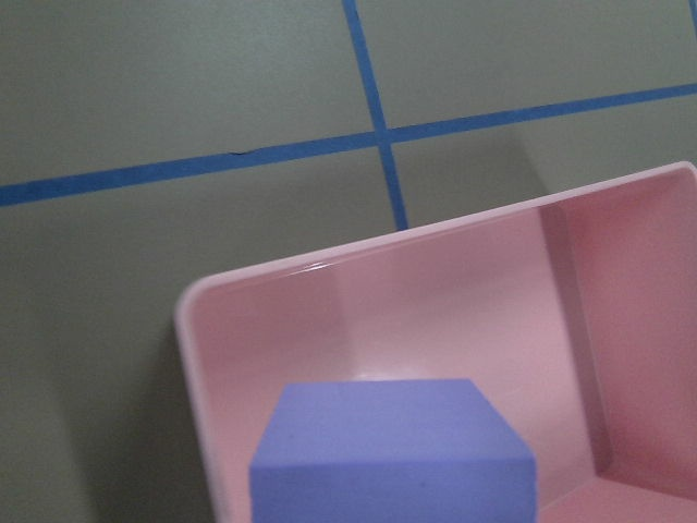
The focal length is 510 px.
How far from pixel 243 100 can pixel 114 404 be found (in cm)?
18.5

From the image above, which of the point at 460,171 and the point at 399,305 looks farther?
the point at 460,171

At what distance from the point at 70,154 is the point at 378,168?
0.179m

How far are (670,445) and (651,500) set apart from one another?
3.9 centimetres

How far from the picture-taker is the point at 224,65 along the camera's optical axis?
0.295m

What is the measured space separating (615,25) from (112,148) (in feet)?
1.319

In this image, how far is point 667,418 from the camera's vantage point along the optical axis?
1.114 ft

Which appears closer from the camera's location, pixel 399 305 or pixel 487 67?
pixel 399 305

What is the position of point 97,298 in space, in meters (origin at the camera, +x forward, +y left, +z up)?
(0.266, 0.132, -0.018)

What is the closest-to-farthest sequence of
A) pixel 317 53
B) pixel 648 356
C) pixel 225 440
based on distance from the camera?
pixel 225 440 → pixel 317 53 → pixel 648 356

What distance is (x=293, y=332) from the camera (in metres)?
0.301

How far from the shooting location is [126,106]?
27.5cm

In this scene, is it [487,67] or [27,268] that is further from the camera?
[487,67]

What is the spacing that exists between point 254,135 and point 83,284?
0.126 m

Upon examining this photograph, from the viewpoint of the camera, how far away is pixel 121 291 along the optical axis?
0.270 metres

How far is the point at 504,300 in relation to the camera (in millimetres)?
361

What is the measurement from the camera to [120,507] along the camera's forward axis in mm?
268

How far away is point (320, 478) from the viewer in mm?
135

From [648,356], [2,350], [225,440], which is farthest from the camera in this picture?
[648,356]

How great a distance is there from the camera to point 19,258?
0.834ft

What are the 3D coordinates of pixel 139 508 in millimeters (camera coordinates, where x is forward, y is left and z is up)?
(271, 112, -132)

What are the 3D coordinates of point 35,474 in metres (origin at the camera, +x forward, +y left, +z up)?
(0.255, 0.159, -0.107)

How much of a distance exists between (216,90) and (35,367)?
17.8 centimetres
